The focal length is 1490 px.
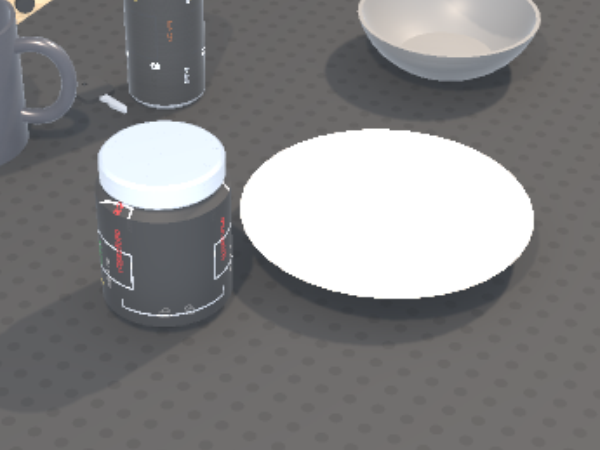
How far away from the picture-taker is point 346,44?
108.5 centimetres

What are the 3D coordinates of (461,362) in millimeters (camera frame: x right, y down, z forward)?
(87, 74, 801)

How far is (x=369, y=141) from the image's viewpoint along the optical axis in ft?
3.10

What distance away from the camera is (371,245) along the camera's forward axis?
0.88 m

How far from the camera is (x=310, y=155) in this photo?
93.2cm

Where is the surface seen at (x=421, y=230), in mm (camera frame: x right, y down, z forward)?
(73, 3, 892)

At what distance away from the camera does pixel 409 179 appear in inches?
36.66

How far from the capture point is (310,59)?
106.6cm

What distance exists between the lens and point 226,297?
32.67 inches

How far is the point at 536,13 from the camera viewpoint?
3.433ft

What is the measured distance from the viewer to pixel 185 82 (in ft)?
3.27
